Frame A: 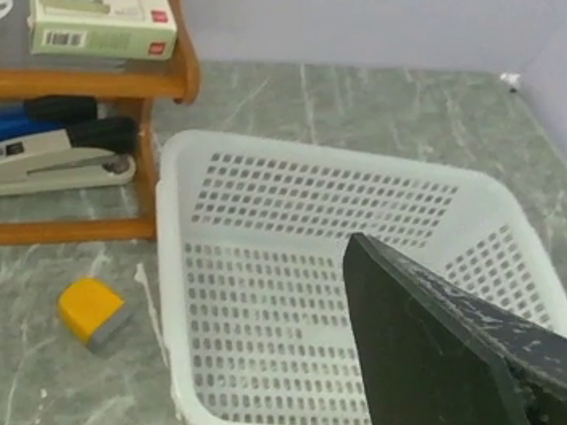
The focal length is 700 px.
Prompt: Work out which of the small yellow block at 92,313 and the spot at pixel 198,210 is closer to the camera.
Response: The small yellow block at 92,313.

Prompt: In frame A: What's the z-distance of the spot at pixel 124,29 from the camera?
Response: Around 20.1 in.

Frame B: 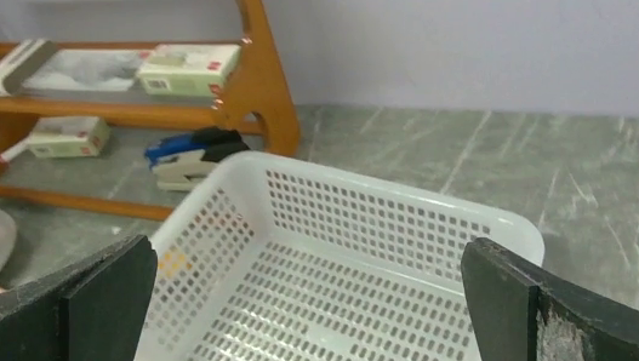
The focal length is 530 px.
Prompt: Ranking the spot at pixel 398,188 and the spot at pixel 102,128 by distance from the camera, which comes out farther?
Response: The spot at pixel 102,128.

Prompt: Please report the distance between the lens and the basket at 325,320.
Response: Around 21.2 in.

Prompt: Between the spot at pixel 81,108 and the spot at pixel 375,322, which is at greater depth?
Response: The spot at pixel 81,108.

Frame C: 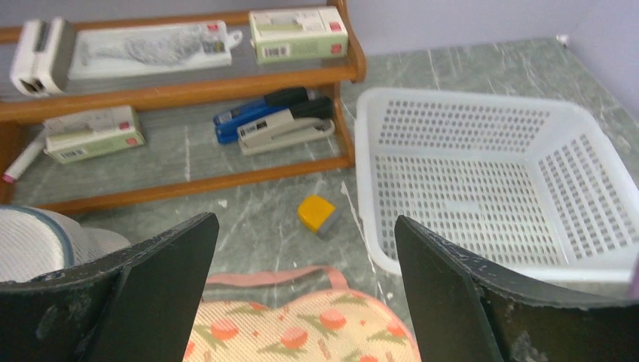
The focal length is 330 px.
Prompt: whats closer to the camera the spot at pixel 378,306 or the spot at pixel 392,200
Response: The spot at pixel 378,306.

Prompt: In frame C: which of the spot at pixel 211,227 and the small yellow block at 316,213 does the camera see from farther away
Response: The small yellow block at 316,213.

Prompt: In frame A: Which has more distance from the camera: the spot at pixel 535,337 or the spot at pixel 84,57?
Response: The spot at pixel 84,57.

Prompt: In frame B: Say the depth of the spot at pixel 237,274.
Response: Around 23.2 in.

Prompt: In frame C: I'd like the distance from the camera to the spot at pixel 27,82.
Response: Around 12.8 in.

